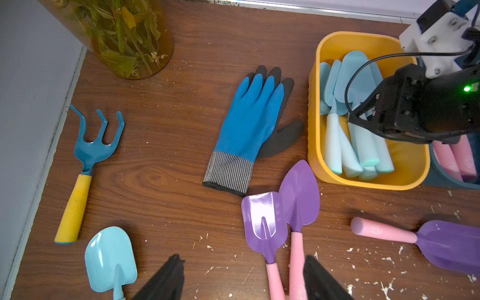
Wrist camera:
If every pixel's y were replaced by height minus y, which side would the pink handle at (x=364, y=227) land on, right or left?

right

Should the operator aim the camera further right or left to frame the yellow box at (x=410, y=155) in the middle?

right

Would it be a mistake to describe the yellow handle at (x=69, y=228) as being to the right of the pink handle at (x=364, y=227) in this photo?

yes

